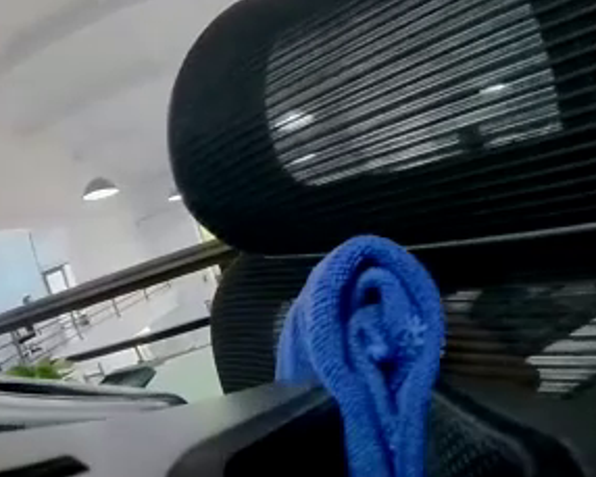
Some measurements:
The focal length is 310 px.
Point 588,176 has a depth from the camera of 6.0 cm.
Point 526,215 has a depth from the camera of 7.6 cm.
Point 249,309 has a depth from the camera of 20.7 cm.
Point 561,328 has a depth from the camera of 7.5 cm.
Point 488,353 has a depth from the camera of 9.4 cm.
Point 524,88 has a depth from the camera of 6.9 cm.
